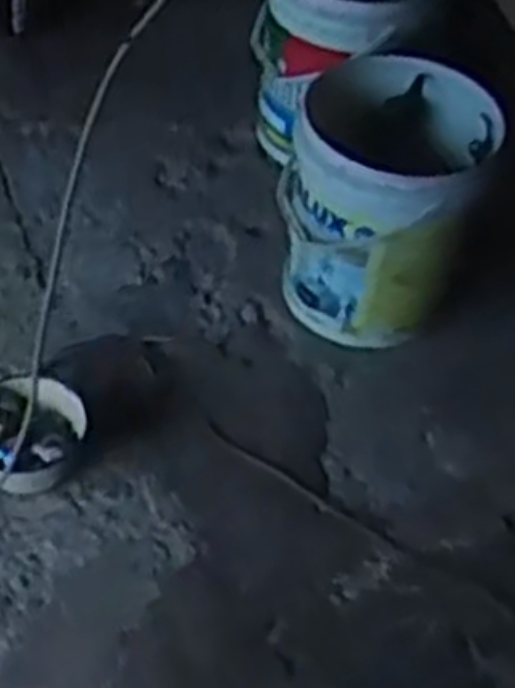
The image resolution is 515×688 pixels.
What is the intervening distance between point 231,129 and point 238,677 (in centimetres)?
114.3

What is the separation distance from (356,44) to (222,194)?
0.35m

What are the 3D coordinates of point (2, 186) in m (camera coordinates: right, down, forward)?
(-0.453, -0.278, 2.092)

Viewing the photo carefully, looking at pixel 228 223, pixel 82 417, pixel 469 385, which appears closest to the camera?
pixel 82 417

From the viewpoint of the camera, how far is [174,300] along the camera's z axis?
1988 mm

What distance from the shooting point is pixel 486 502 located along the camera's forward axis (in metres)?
1.74

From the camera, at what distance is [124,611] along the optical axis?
157.8 centimetres

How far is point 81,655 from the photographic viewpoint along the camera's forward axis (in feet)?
5.04

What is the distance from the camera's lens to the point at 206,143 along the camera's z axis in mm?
2263

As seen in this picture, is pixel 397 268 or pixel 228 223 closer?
pixel 397 268

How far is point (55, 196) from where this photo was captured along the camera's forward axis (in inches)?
82.31

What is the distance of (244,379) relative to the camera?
6.084ft

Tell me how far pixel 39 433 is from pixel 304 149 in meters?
0.58

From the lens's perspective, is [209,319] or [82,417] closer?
[82,417]

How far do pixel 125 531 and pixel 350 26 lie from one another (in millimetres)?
926

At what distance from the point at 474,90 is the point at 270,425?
0.58 metres

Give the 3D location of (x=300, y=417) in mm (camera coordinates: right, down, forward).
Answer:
(66, 115, 1833)

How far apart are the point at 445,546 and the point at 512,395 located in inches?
10.51

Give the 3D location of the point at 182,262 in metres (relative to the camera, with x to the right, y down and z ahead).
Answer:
(-0.131, -0.140, 2.050)

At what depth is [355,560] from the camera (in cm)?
165.3

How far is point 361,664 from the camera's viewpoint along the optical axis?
1.56m

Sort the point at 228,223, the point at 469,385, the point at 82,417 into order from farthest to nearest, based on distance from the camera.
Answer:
1. the point at 228,223
2. the point at 469,385
3. the point at 82,417

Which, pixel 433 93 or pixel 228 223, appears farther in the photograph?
pixel 228 223
